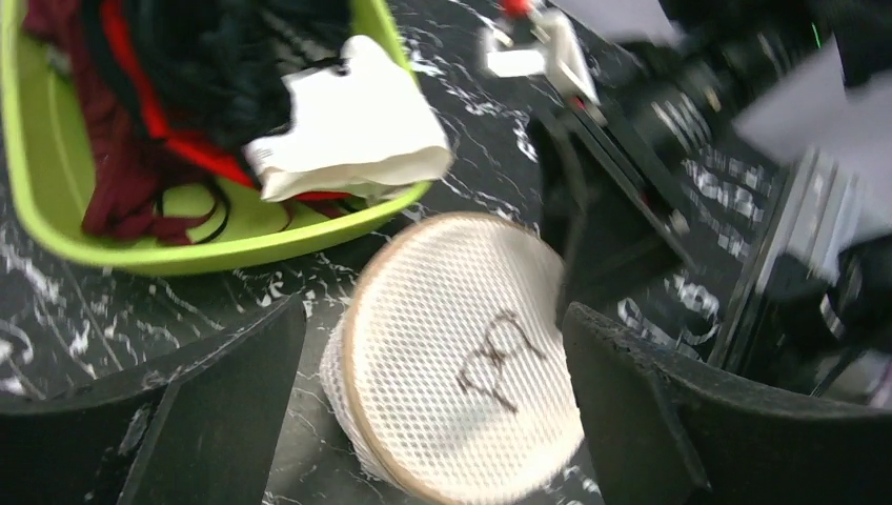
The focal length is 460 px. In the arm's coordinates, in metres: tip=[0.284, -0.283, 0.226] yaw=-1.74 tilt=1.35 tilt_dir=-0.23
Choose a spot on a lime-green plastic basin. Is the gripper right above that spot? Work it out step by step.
Lime-green plastic basin: at (47, 146)
Spot straight below the gripper: (386, 376)
Gap right in the image: about -0.236 m
Gap up in the image: about 0.158 m
Image right, in the arm's axes = (cos(yaw), sin(yaw)) = (cos(-1.74), sin(-1.74)) = (-0.168, -0.986)
Image up, in the arm's axes = (-sin(yaw), cos(yaw)) = (0.986, -0.168)
Move = gap right * image right + gap up * image up = -0.236 * (-0.168, -0.986) + 0.158 * (0.986, -0.168) = (0.195, 0.206) m
Goal = tip + move = (0.284, -0.283) + (0.195, 0.206) = (0.479, -0.077) m
Length of the move = sqrt(0.195^2 + 0.206^2) = 0.284 m
Lined up (within 0.02 m)? 0.284 >= 0.02, so no
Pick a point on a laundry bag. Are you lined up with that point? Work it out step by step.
Laundry bag: at (447, 386)
Spot straight below the gripper: (386, 376)
Gap right in the image: about 0.034 m
Gap up in the image: about -0.002 m
Image right, in the arm's axes = (cos(yaw), sin(yaw)) = (cos(-1.74), sin(-1.74)) = (-0.168, -0.986)
Image up, in the arm's axes = (-sin(yaw), cos(yaw)) = (0.986, -0.168)
Move = gap right * image right + gap up * image up = 0.034 * (-0.168, -0.986) + (-0.002) * (0.986, -0.168) = (-0.008, -0.033) m
Goal = tip + move = (0.284, -0.283) + (-0.008, -0.033) = (0.276, -0.316) m
Length of the move = sqrt((-0.008)^2 + (-0.033)^2) = 0.034 m
Lined up (within 0.02 m)? 0.034 >= 0.02, so no
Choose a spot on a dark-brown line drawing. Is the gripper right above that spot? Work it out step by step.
Dark-brown line drawing: at (497, 357)
Spot straight below the gripper: (386, 376)
Gap right in the image: about 0.064 m
Gap up in the image: about 0.016 m
Image right, in the arm's axes = (cos(yaw), sin(yaw)) = (cos(-1.74), sin(-1.74)) = (-0.168, -0.986)
Image up, in the arm's axes = (-sin(yaw), cos(yaw)) = (0.986, -0.168)
Move = gap right * image right + gap up * image up = 0.064 * (-0.168, -0.986) + 0.016 * (0.986, -0.168) = (0.005, -0.066) m
Goal = tip + move = (0.284, -0.283) + (0.005, -0.066) = (0.289, -0.349) m
Length of the move = sqrt(0.005^2 + (-0.066)^2) = 0.066 m
Lined up (within 0.02 m)? 0.066 >= 0.02, so no
